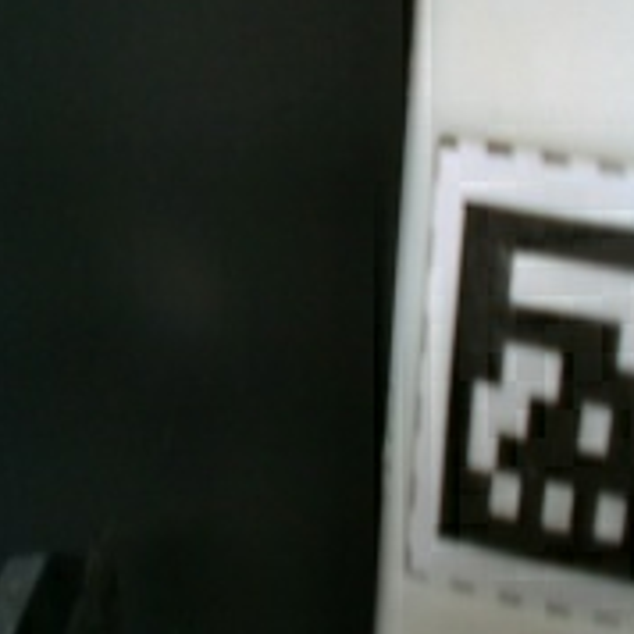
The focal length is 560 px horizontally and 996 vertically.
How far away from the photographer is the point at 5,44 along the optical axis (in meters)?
0.090

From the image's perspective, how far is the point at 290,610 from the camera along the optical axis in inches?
3.98

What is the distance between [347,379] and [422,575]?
32 millimetres

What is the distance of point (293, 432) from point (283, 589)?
0.69 inches

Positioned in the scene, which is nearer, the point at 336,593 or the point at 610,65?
the point at 610,65

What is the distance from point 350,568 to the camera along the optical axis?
3.85 inches

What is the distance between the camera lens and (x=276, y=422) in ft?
0.310

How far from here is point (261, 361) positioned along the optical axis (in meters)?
0.093

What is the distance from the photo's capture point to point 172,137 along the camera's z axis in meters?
0.088

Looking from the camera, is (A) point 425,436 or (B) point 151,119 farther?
(B) point 151,119

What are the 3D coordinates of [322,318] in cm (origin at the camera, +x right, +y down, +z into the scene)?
(0.1, 0.0, 9.0)

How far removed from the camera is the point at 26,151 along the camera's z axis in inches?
3.65

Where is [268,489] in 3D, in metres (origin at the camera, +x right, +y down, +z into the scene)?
(-0.008, 0.017, 0.097)

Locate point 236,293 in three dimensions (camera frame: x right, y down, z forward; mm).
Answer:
(-13, -2, 91)

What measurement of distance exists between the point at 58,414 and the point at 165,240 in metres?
0.029

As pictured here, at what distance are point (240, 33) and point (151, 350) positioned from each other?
0.034m

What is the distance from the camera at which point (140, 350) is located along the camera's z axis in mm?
96

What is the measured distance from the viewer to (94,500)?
0.339 ft

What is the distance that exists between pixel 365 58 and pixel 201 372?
40 mm

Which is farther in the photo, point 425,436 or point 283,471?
point 283,471
